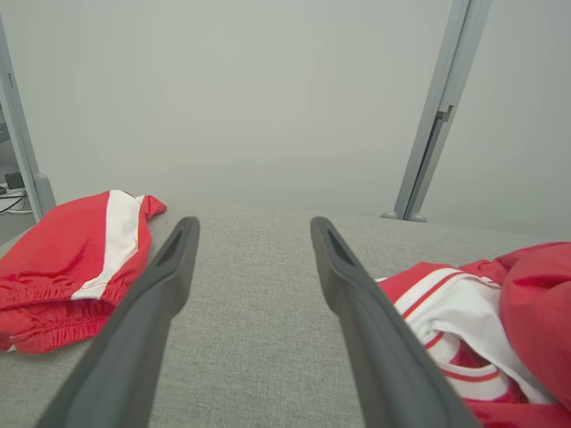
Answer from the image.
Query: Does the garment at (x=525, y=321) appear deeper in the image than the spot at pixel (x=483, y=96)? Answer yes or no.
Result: No
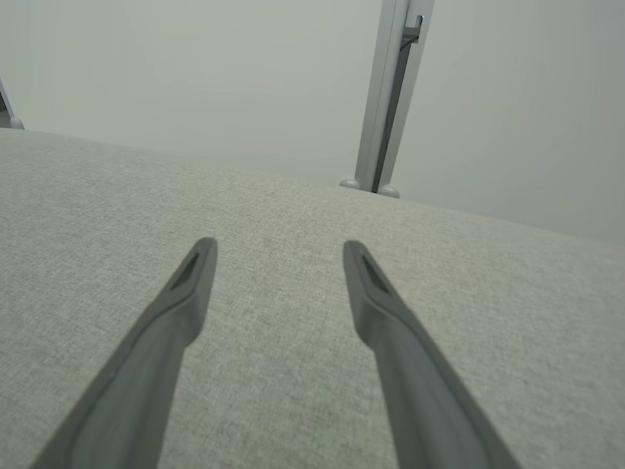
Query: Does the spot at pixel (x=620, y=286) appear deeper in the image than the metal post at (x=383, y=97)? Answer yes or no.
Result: No
